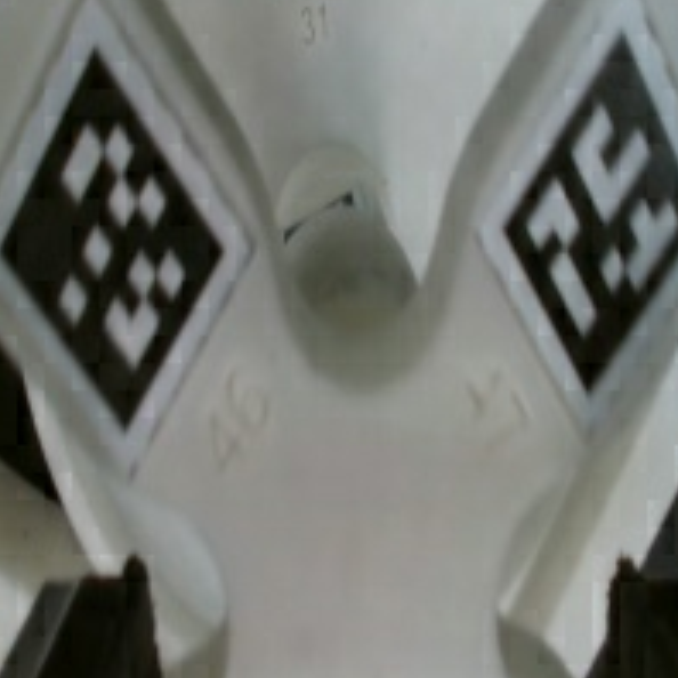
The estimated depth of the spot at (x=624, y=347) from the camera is 3.0 inches.
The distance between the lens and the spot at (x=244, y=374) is 3.0 inches.
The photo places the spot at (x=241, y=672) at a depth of 3.4 inches.
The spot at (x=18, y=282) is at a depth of 2.8 inches.
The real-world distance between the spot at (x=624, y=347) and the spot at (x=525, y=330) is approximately 0.6 inches.
